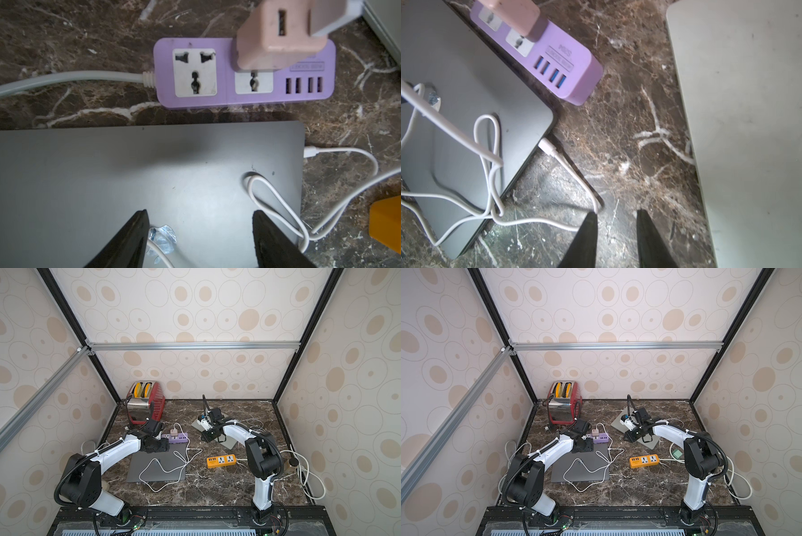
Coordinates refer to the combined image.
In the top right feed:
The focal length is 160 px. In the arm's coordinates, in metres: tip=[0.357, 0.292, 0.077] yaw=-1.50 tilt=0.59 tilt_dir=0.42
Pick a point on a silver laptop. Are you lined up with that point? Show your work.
Silver laptop: pixel (770, 110)
Going straight down, the gripper lands at: (631, 189)
Error right in the image ≈ 0.109 m
Error up in the image ≈ 0.066 m
Image right, in the arm's axes = (cos(yaw), sin(yaw)) = (cos(-1.50), sin(-1.50)) = (0.071, -0.997)
Image up, in the arm's axes = (-sin(yaw), cos(yaw)) = (0.997, 0.071)
Move = error right · image right + error up · image up = 0.109 · (0.071, -0.997) + 0.066 · (0.997, 0.071) = (0.074, -0.104) m
New position = tip + move = (0.357, 0.292) + (0.074, -0.104) = (0.431, 0.188) m
Distance to move = √(0.074² + (-0.104)²) = 0.128 m
Lined up (within 0.02 m)? 0.128 ≥ 0.02, so no
